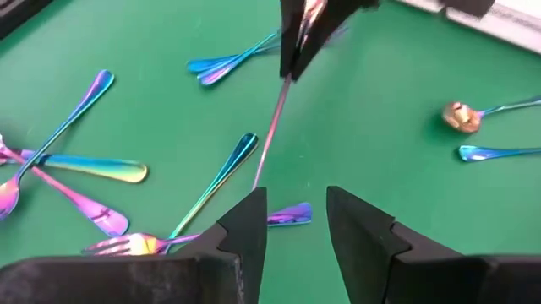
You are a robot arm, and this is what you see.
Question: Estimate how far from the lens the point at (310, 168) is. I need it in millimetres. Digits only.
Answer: 283

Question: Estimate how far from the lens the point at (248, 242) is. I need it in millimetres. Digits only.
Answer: 64

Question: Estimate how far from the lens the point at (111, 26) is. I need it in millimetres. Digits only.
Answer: 326

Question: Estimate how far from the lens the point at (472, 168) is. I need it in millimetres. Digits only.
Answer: 302

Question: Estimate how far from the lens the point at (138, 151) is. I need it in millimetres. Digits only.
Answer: 270

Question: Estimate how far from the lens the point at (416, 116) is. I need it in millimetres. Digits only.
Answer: 321

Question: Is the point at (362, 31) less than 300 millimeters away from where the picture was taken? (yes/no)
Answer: no

